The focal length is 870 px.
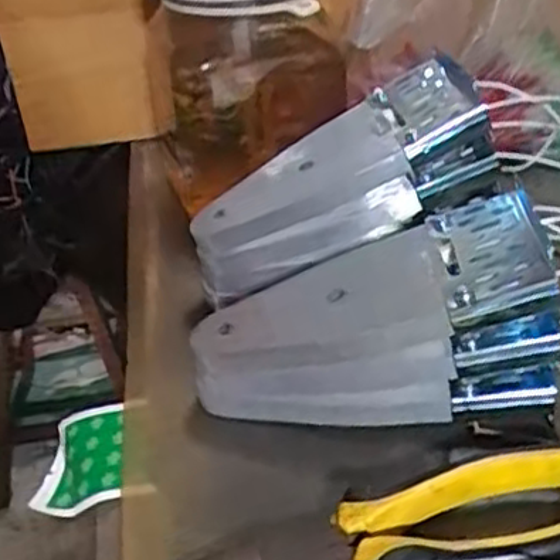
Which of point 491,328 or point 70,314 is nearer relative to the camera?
point 491,328

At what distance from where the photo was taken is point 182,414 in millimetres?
409

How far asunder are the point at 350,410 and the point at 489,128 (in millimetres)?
161

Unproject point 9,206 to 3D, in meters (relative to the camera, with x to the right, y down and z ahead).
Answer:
(-0.241, -0.065, 0.777)

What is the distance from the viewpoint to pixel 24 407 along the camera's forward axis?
1645mm

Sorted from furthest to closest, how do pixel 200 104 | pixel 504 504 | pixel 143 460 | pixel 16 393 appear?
pixel 16 393 → pixel 200 104 → pixel 143 460 → pixel 504 504

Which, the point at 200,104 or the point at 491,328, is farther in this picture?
the point at 200,104

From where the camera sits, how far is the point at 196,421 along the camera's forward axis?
0.407 meters

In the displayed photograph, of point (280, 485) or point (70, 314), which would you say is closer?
point (280, 485)

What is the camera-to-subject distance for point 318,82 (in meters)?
0.554

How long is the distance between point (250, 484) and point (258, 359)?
0.053 meters

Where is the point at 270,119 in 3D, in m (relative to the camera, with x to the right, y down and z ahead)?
(-0.007, -0.106, 0.575)

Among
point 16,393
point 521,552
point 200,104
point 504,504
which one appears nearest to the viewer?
point 521,552

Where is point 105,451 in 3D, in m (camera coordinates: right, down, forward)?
(-0.079, 0.078, 0.396)

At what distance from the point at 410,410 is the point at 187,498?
0.337 ft

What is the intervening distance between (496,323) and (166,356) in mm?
182

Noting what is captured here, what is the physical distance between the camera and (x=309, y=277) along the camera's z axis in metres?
0.405

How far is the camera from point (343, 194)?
1.431 ft

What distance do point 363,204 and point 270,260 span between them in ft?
0.187

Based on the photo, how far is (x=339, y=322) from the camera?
358 mm

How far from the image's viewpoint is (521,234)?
361 mm

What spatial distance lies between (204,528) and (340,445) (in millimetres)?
72

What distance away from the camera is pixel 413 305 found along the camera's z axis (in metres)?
0.348
